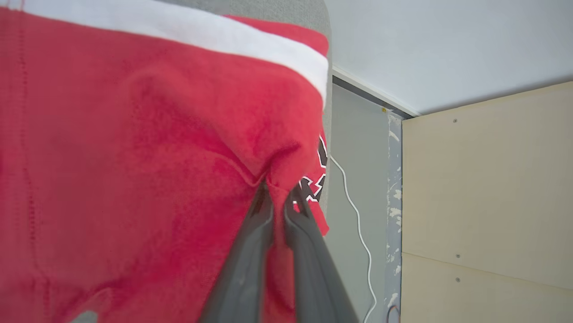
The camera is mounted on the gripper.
the point at (529,267) camera depth (centimetres) ... 58.3
